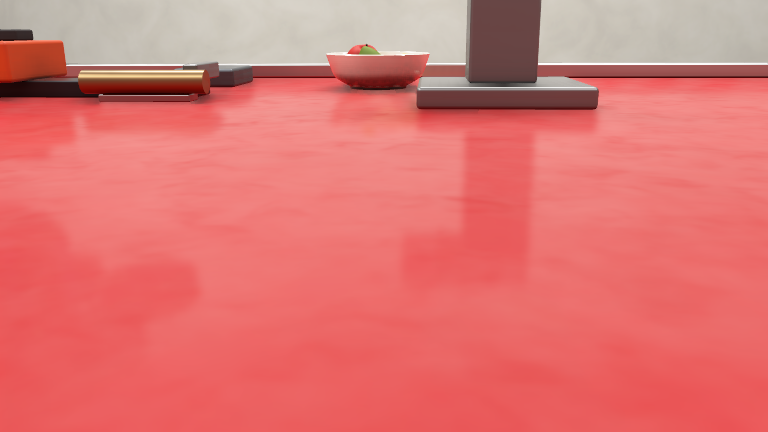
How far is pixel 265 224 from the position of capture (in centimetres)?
29.9

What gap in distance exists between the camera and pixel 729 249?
261mm

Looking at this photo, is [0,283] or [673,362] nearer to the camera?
[673,362]

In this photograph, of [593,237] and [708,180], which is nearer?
[593,237]

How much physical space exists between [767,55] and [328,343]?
4.63m

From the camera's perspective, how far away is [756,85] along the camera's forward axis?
1.02 meters

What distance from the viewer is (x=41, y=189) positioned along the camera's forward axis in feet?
1.21

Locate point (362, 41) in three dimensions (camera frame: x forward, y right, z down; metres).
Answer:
(4.192, -0.138, -1.117)

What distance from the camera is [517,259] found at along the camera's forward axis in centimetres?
25.1

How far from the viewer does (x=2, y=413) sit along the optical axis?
0.497 feet

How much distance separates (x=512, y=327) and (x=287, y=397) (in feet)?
0.24

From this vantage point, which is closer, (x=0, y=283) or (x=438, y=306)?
(x=438, y=306)

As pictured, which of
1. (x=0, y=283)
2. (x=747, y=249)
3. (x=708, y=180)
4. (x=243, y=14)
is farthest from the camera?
(x=243, y=14)

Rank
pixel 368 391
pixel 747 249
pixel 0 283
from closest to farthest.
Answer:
pixel 368 391
pixel 0 283
pixel 747 249

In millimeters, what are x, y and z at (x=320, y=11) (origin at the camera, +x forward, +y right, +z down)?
(4162, -404, -1300)

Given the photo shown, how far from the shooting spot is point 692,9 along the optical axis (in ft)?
13.10

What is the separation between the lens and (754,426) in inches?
5.70

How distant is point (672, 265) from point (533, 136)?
1.021 ft

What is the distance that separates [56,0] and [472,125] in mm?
4480

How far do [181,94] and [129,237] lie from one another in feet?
1.93

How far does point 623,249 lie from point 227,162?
27.5 centimetres

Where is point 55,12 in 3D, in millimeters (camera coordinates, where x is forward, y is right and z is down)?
(4291, -2153, -1334)

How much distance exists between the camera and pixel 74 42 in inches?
170.68
